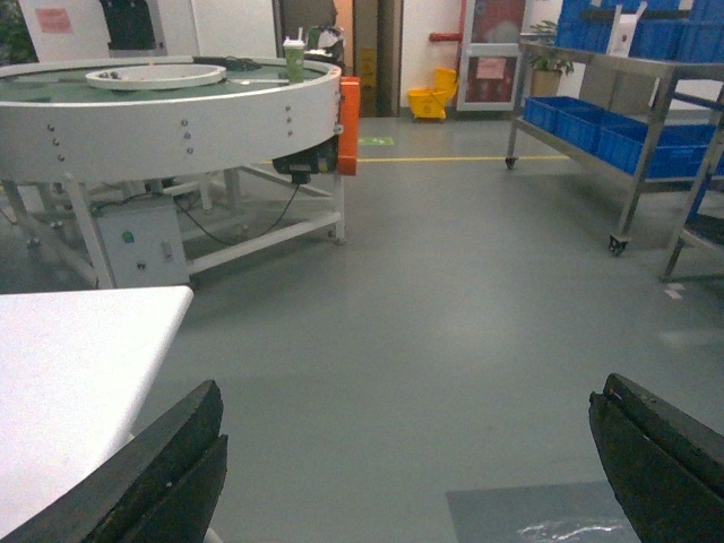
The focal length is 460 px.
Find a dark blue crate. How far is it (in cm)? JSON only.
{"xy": [657, 36], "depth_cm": 233.1}
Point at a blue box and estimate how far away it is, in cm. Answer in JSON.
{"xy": [703, 39], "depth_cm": 210.7}
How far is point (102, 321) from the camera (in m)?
0.55
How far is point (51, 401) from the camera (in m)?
0.44
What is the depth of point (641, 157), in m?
2.13
